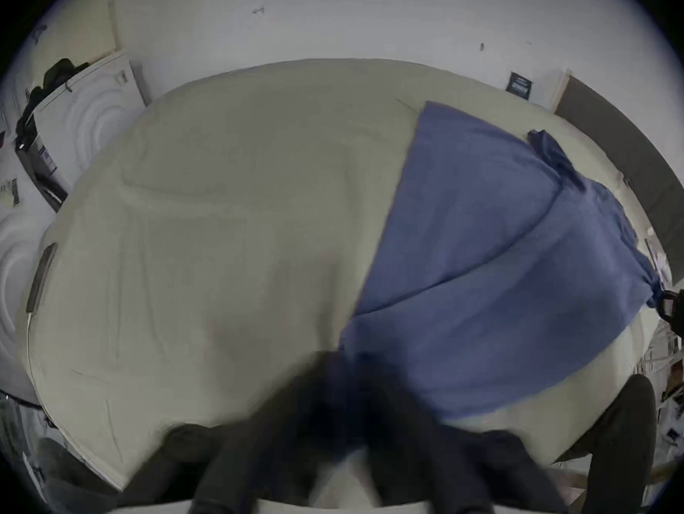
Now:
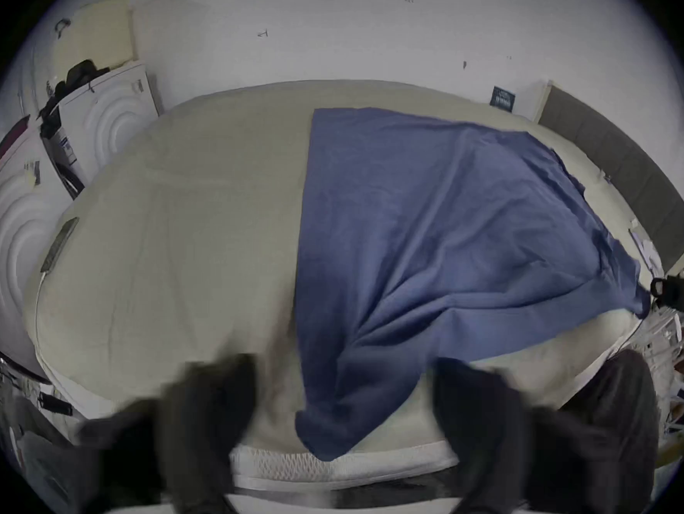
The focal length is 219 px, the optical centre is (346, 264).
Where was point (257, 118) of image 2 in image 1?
[254, 108]
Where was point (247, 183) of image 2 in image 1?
[246, 216]
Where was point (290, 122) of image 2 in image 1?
[297, 113]
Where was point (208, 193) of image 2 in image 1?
[193, 231]
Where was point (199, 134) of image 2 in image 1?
[184, 131]
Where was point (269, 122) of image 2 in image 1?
[269, 113]
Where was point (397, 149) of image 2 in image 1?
[441, 160]
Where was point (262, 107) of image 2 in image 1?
[260, 93]
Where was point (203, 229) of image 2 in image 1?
[193, 297]
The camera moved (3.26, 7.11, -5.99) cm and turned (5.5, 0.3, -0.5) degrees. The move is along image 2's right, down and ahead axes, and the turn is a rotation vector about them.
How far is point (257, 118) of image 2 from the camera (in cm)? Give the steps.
In image 1: (254, 108)
Lens distortion: too large to triangulate
Estimated depth ≈ 37.3 cm
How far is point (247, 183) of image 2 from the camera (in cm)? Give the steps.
In image 1: (246, 216)
Lens distortion: too large to triangulate
Estimated depth ≈ 23.1 cm
